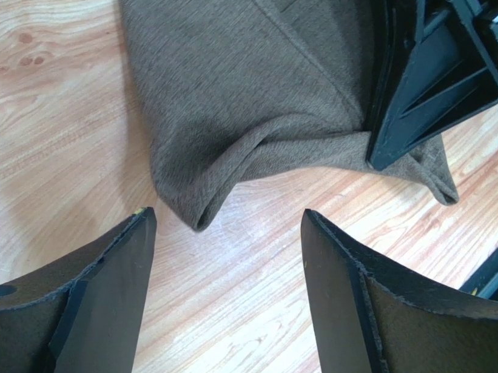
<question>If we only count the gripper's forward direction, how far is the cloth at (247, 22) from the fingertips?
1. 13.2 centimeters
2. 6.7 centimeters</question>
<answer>1</answer>
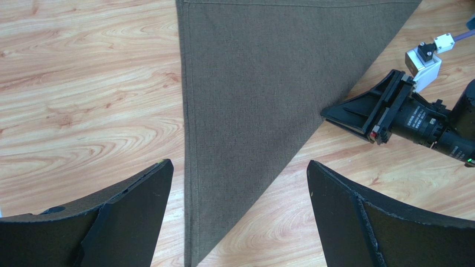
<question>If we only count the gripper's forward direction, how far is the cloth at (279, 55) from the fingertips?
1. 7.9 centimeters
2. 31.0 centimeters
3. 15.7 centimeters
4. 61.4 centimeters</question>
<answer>2</answer>
